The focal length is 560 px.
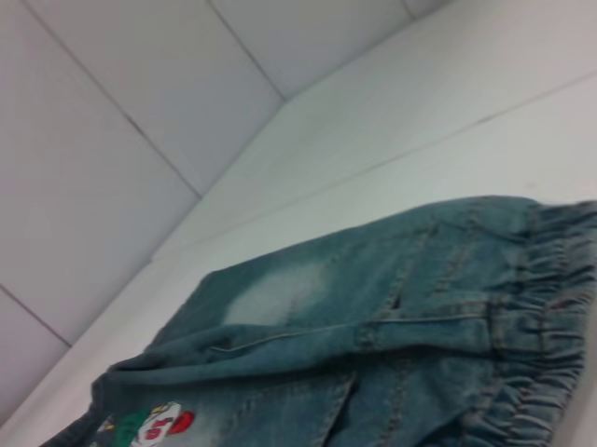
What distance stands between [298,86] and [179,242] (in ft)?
1.798

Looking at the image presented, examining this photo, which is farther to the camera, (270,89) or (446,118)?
(270,89)

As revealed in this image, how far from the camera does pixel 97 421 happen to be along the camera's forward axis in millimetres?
612

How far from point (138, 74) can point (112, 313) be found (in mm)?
492

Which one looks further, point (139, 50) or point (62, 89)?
point (139, 50)

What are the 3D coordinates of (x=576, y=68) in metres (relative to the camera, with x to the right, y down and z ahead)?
(0.249, -0.143, 0.521)

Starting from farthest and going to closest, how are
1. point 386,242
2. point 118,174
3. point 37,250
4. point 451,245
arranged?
point 118,174
point 37,250
point 386,242
point 451,245

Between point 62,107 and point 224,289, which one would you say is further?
point 62,107

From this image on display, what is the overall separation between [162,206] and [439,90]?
61.8cm

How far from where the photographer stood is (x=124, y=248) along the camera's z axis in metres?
1.054

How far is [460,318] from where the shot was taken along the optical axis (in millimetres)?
324

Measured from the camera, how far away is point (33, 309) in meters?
0.933

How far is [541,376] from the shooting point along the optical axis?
27.9 centimetres

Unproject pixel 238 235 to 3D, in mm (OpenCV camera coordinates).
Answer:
(-95, 15, 815)

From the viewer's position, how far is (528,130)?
490 mm

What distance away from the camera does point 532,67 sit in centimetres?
58.9

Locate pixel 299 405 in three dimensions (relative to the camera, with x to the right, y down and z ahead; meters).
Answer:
(-0.003, 0.124, 0.389)

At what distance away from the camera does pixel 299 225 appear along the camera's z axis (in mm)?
675

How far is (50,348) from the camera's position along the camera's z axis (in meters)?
0.939

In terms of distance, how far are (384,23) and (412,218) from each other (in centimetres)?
80.0

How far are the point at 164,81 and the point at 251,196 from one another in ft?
1.344

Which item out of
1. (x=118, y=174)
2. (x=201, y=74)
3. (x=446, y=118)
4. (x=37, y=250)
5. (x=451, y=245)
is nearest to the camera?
(x=451, y=245)

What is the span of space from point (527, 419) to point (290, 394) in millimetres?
183
